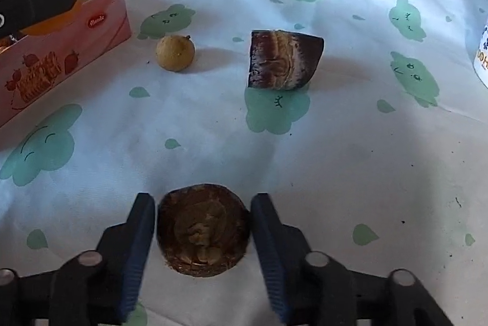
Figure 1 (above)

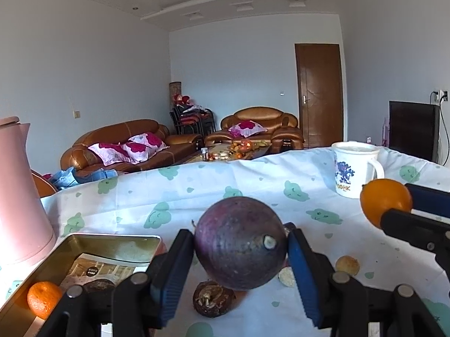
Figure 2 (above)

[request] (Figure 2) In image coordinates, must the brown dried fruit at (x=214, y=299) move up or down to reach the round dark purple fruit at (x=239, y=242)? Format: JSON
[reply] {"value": "up"}
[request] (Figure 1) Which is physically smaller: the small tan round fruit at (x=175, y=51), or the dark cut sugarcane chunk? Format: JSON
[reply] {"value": "small tan round fruit"}
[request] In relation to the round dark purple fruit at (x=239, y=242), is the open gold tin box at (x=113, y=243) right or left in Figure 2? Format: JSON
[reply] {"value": "left"}
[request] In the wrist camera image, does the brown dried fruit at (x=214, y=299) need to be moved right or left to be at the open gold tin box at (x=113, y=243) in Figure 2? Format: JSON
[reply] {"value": "left"}
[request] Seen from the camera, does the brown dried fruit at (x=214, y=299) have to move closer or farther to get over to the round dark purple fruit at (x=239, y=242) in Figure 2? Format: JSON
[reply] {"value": "closer"}
